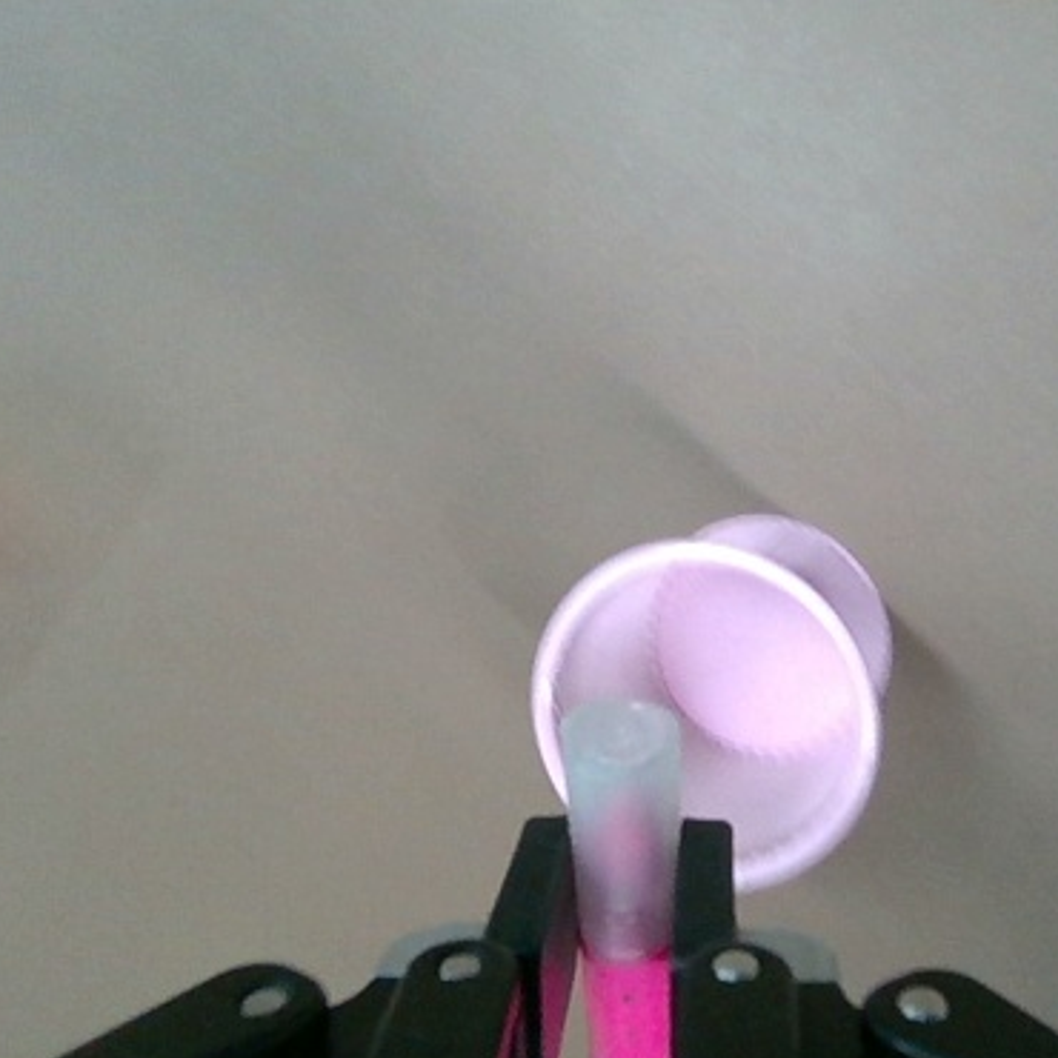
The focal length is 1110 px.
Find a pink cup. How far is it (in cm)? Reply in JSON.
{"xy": [747, 627], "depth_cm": 35.5}
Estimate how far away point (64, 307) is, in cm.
42.2
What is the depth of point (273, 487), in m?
0.41
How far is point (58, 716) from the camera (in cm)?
44.4
